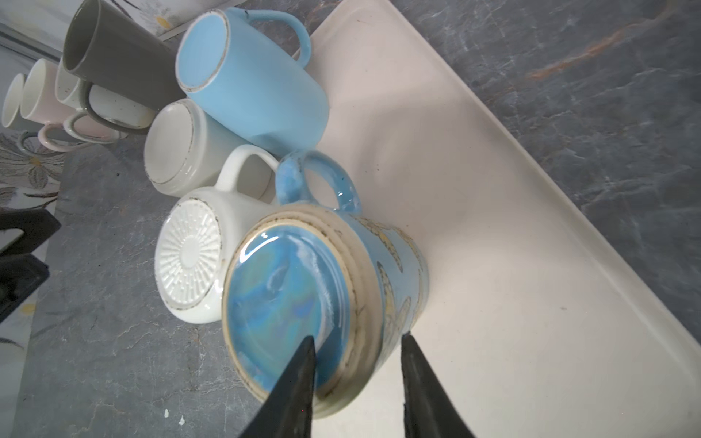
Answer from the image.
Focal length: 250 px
Between pixel (172, 29) and pixel (463, 331), which is at greater depth? Answer in a sentence.
Answer: Of pixel (172, 29) and pixel (463, 331), the camera is farther from pixel (172, 29).
I wonder if pixel (260, 80) is further away from the camera than pixel (169, 188). Answer yes or no.
Answer: no
Estimate depth: pixel (222, 399). Answer in a sentence.
Answer: Pixel (222, 399) is at a depth of 25.9cm.
What is the Euclidean distance between pixel (172, 29) and pixel (83, 371)? Answer in a sentence.
Answer: Taking depth into account, pixel (172, 29) and pixel (83, 371) are 55.4cm apart.
Compute the depth of pixel (347, 408) in camera coordinates. Answer in a sentence.
Answer: From the lens, pixel (347, 408) is about 19.9cm away.
Looking at this photo, what's the depth of pixel (83, 371)? Answer in a sentence.
Answer: The camera depth at pixel (83, 371) is 38.5cm.
Straight-line distance, pixel (463, 331) to pixel (347, 408)? Answer in a sentence.
Answer: Going straight from pixel (463, 331) to pixel (347, 408) covers 11.1cm.
